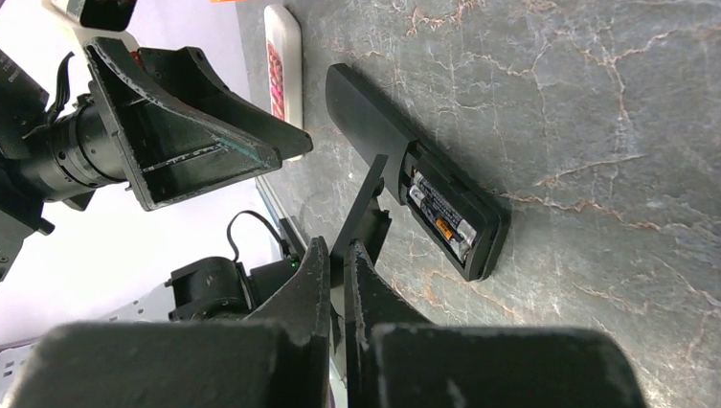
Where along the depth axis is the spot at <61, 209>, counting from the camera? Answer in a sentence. The camera is separated from the spot at <61, 209> by 0.637 m.
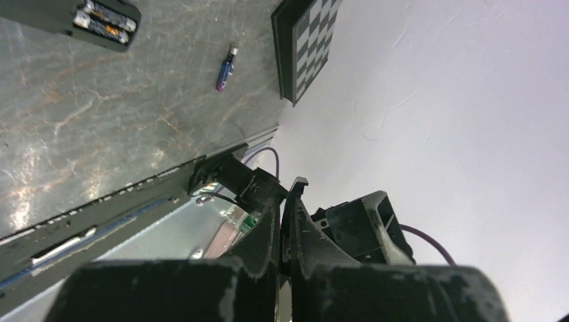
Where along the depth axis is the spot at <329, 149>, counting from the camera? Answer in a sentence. The camera is separated from the spot at <329, 149> by 0.838 m.
